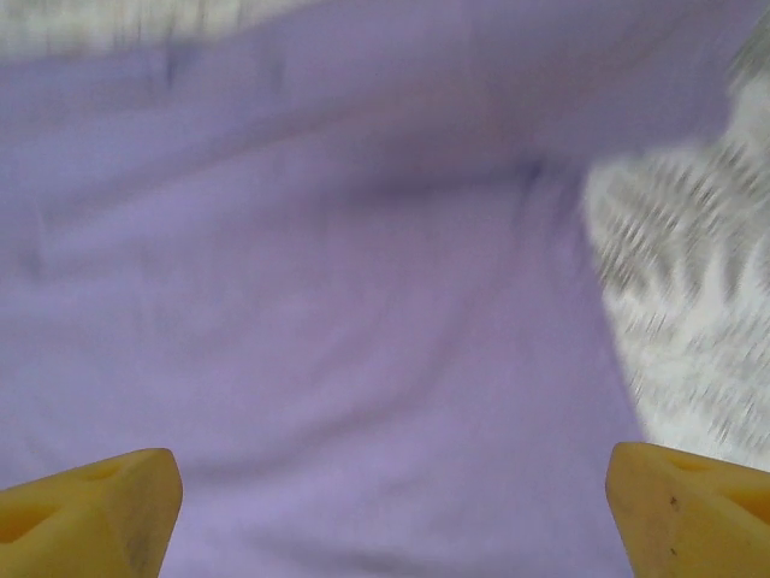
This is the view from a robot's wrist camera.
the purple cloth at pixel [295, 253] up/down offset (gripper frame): Down 1.2 in
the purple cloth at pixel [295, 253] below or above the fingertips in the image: Above
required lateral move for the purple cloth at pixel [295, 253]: Left
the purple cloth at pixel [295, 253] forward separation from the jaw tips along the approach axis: 8.0 in
